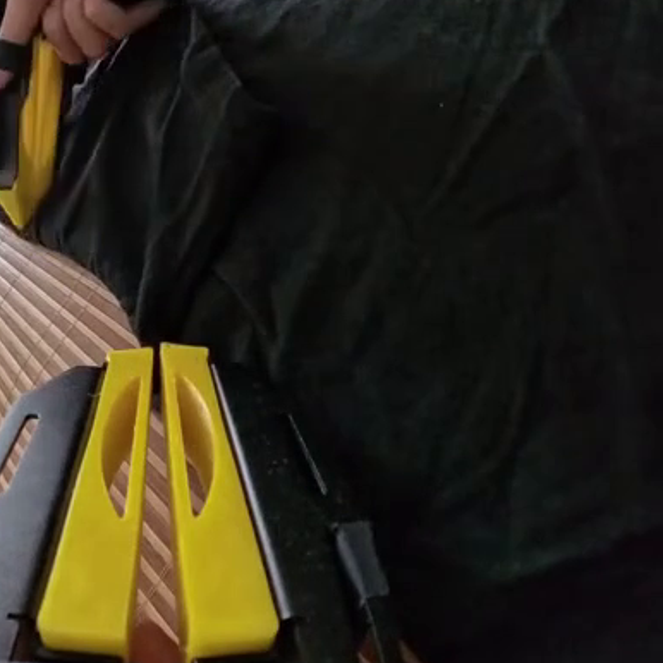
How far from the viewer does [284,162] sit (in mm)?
246

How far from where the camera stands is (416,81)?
0.223 m

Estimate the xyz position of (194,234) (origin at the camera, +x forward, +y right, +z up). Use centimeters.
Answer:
(24.2, -6.9, 5.1)

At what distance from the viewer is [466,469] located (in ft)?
0.537

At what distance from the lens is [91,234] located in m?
0.284

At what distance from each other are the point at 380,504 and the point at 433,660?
5.9cm

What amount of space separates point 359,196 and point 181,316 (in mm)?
110

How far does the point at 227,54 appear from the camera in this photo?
0.303 metres

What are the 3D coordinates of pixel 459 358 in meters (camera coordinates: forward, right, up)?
(0.178, 0.047, -0.009)

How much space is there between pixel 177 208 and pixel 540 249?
18.4cm

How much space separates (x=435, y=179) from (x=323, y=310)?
72 mm

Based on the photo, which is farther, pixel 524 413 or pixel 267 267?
pixel 267 267

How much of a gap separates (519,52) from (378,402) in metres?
0.167

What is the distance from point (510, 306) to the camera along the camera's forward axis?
174mm

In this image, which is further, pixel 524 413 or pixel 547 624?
pixel 524 413

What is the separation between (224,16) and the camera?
32.5 centimetres

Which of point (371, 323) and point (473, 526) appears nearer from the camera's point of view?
point (473, 526)

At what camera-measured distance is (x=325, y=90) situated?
249mm

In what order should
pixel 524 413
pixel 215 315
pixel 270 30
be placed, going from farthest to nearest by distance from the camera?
pixel 270 30
pixel 215 315
pixel 524 413

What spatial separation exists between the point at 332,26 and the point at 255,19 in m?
0.076

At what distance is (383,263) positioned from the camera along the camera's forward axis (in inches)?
7.99

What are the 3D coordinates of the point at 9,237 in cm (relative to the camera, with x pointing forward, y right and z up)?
(38.8, -30.2, 9.7)

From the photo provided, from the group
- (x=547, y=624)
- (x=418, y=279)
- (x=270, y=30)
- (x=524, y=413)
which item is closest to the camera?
(x=547, y=624)
